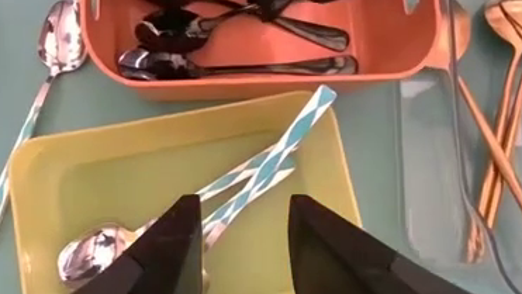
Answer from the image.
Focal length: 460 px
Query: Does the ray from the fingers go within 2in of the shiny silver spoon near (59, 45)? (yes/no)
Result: no
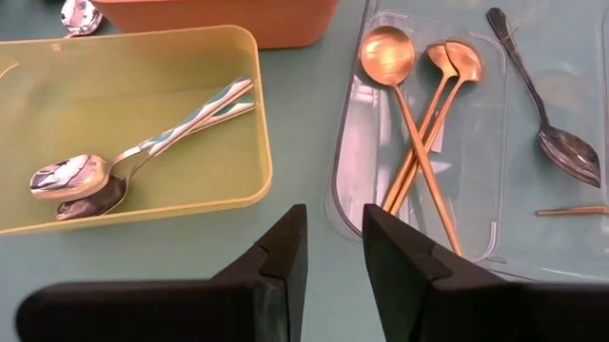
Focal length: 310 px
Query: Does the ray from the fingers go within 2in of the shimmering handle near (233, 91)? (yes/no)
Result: no
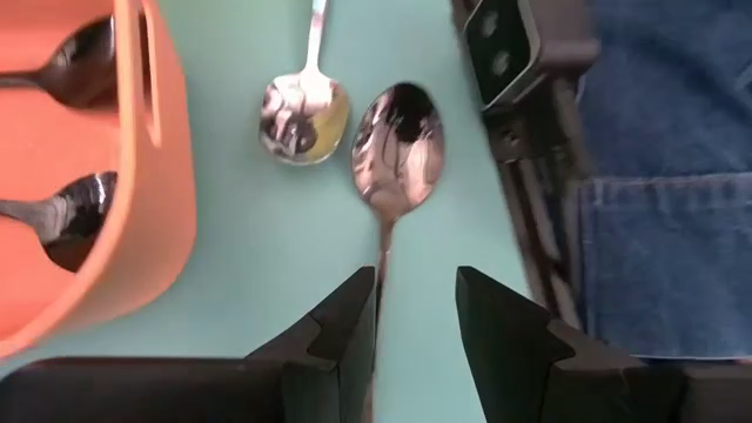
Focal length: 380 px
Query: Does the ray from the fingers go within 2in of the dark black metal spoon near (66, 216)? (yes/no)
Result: no
